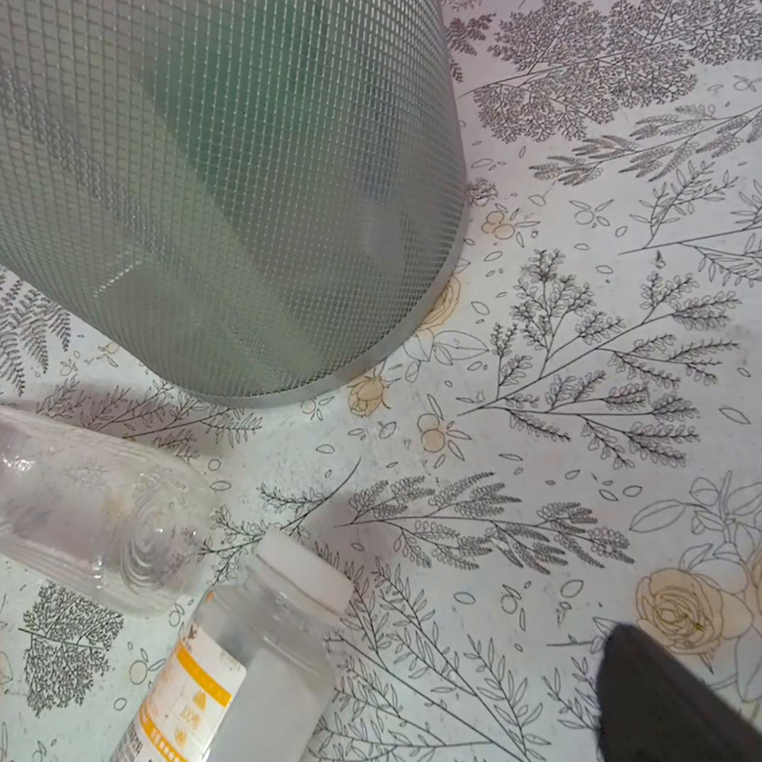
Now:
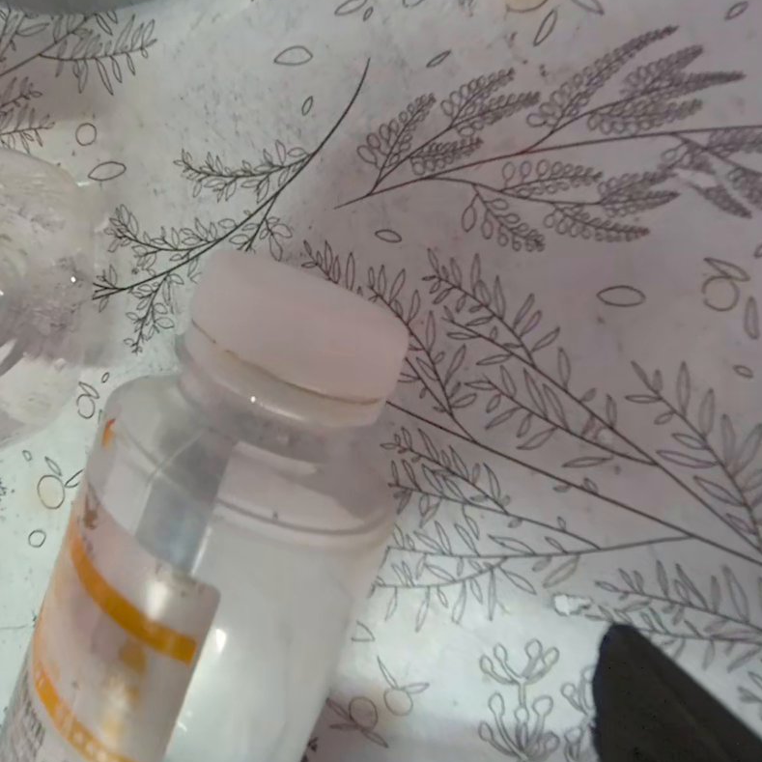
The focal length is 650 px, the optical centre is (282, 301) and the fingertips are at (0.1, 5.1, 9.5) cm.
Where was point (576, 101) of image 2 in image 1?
[450, 497]
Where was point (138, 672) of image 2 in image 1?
[201, 708]
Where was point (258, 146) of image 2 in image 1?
[300, 488]
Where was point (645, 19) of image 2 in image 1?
[481, 467]
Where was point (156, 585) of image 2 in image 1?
[219, 663]
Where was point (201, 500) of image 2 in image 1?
[247, 631]
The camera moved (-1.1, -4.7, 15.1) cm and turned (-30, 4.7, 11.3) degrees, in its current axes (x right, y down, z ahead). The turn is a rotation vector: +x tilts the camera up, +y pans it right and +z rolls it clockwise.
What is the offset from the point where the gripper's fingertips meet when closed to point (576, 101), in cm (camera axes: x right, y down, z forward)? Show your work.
Same point in image 1: (450, 497)
Lens distortion: small
With the camera's turn undone = (450, 497) rotated by (30, -4.7, -11.3) degrees = (393, 119)
Disparity in x = 393 - 576 = -183 px
Pixels from centre = 393 - 282 = 111 px
Depth = (focal length * move right - pixels from centre * move ahead) / disparity = (650 * (-1.1) - 111 * 15.1) / (-183) = (-715 - 1676.1) / (-183) = -2391.1 / (-183) = 13.1 cm
Right of the camera: about 5.9 cm
Down from the camera: about -3.8 cm
From the fingertips = (right, down, depth) - fingertips = (5.9, -3.8, 13.1) - (0.1, 5.1, 9.5) = (5.8, -8.9, 3.6) cm
If I closed now, would that point be between the fingertips? no
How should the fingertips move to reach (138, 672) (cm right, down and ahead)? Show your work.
Same point in image 1: (201, 708)
Lens distortion: small
With the camera's turn undone = (201, 708) rotated by (30, -4.7, -11.3) degrees = (201, 339)
Disparity in y = 339 - 672 = -333 px
Pixels from centre = 339 - 301 = 38 px
Depth = (focal length * move down - pixels from centre * move ahead) / disparity = (650 * (-4.7) - 38 * 15.1) / (-333) = (-3055 - 573.8) / (-333) = -3628.8 / (-333) = 10.9 cm
Right of the camera: about -2.4 cm
Down from the camera: about 5.8 cm
From the fingertips = (right, down, depth) - fingertips = (-2.4, 5.8, 10.9) - (0.1, 5.1, 9.5) = (-2.5, 0.7, 1.4) cm
If I closed now, would that point be between the fingertips? maybe
